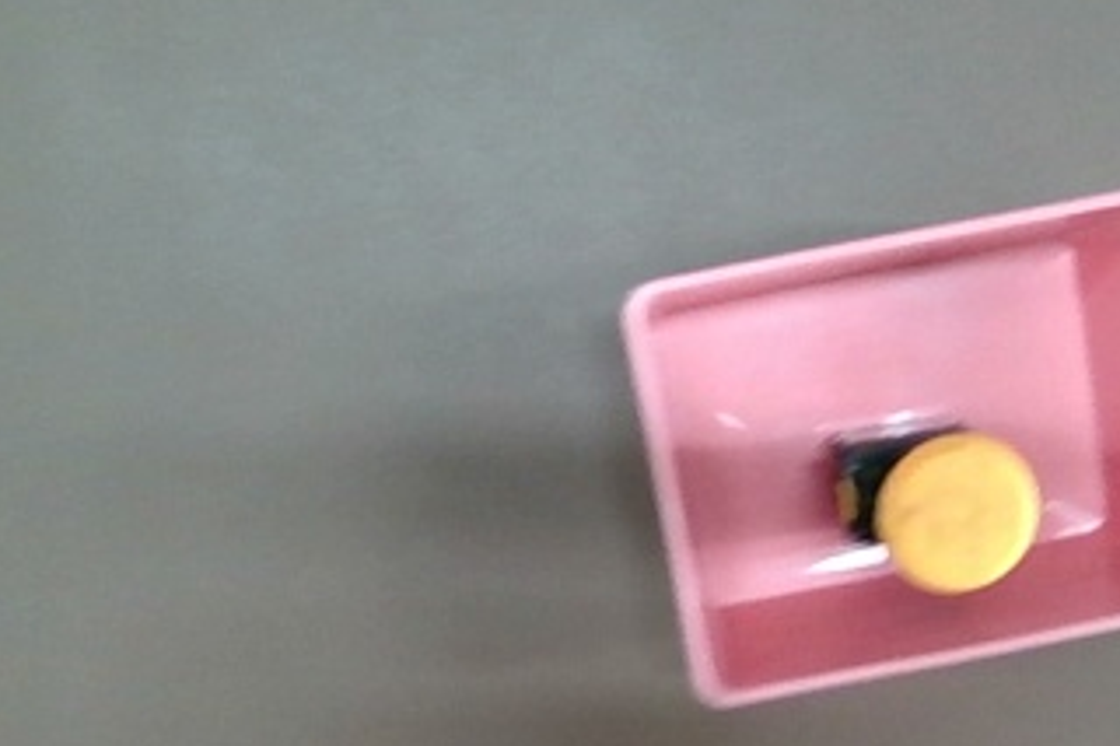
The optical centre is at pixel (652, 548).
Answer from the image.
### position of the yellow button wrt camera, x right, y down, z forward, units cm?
(7.4, -1.2, 32.7)

